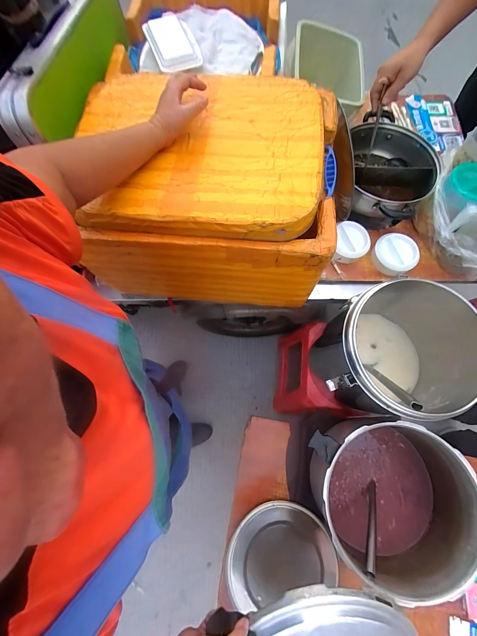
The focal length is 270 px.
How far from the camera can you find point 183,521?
1213mm

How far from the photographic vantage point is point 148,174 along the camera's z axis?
0.525 m

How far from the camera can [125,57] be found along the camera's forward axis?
2.282ft

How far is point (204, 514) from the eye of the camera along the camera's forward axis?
119.6 cm

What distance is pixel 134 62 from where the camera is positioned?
31.28 inches

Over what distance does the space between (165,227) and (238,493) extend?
0.763 metres

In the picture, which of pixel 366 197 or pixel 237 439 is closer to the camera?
pixel 366 197

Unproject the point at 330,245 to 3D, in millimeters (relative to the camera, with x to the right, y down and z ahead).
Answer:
(167, -132, 494)

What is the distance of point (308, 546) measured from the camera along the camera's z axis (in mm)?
717

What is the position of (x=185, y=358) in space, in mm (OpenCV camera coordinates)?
(-264, 204, 1341)

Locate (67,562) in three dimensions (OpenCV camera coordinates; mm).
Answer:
(-111, 159, 175)

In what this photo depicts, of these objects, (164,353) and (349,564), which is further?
(164,353)

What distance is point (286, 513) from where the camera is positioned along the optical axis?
2.477ft

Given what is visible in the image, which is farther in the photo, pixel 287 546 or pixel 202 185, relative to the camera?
pixel 287 546

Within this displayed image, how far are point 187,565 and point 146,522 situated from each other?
3.973 ft

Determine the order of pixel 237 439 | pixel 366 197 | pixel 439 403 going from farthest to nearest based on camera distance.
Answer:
pixel 237 439
pixel 366 197
pixel 439 403

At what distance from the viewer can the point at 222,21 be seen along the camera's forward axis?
76.8 cm

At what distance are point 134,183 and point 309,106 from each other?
378mm

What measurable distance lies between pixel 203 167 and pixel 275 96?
0.700 ft

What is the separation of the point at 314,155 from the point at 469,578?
0.878 m

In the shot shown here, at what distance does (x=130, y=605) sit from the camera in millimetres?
1065

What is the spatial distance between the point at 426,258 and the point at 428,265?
0.029 m

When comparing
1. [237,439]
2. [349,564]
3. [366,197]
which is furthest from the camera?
[237,439]
